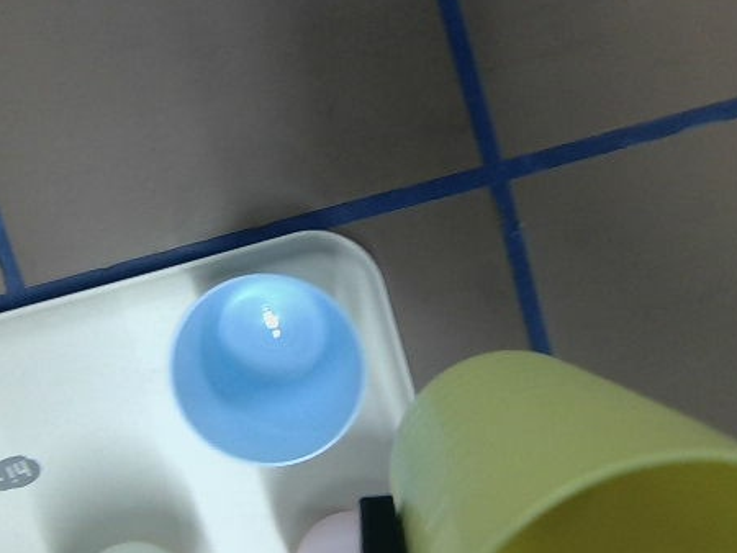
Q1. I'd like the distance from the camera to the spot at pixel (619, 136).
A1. 0.380 metres

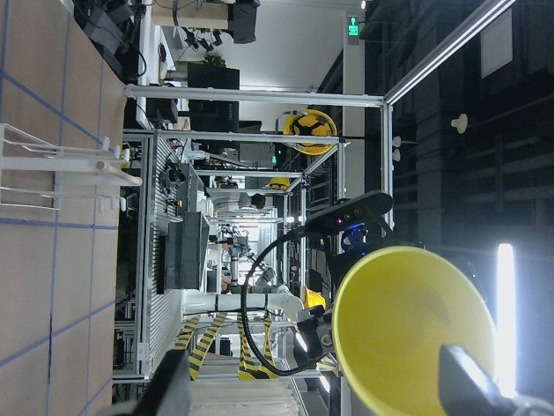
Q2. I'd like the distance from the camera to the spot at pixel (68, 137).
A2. 0.947 metres

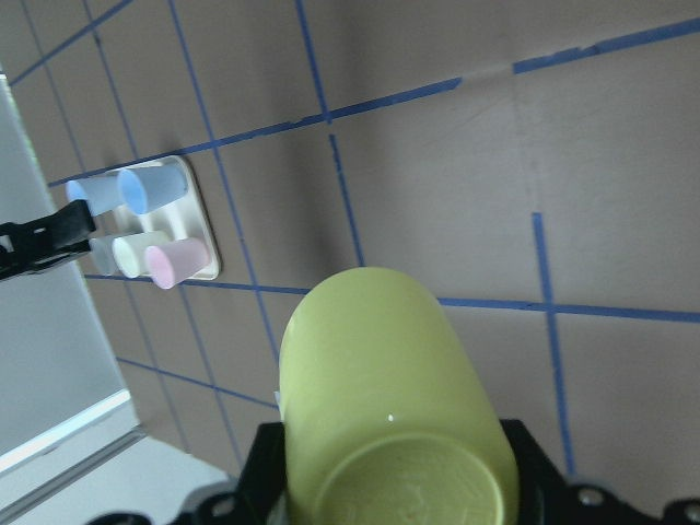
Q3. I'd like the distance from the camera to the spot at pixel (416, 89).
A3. 0.534 metres

